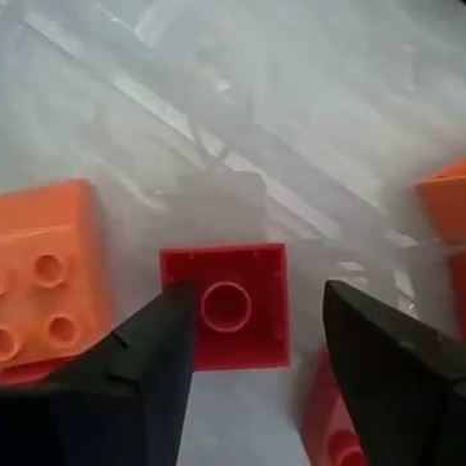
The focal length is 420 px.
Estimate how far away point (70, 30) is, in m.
0.127
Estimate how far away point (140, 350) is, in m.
0.069
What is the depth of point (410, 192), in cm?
12.8
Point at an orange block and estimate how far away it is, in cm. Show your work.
Position in the image: (29, 237)
Opposite edges: (20, 192), (51, 357)
Size in pixels = √((51 - 20)² + (357 - 192)²) = 168 px
True size ≈ 4.7 cm
Depth = focal length × true size / size in pixels = 420 × 4.7 / 168 = 11.8 cm
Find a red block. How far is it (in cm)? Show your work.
Position in the image: (236, 273)
Opposite edges: (222, 246), (229, 369)
Size in pixels = √((229 - 222)² + (369 - 246)²) = 123 px
True size ≈ 3.1 cm
Depth = focal length × true size / size in pixels = 420 × 3.1 / 123 = 10.6 cm
